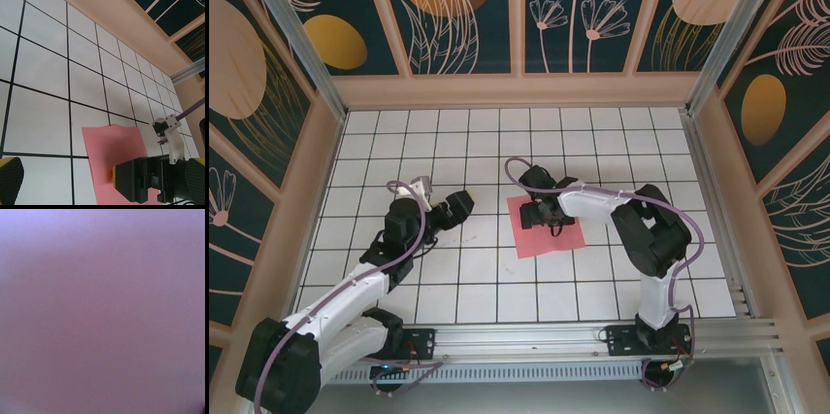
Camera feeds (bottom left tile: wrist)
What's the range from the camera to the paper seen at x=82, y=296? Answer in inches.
Approx. 3.4 inches
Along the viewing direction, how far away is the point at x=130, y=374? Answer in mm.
Approx. 89 millimeters
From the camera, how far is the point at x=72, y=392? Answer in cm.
Approx. 8.9 centimeters
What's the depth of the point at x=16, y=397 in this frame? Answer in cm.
Approx. 8.8 centimeters
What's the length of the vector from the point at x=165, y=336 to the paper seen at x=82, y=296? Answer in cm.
Approx. 3.1 centimeters
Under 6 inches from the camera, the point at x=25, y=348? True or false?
True
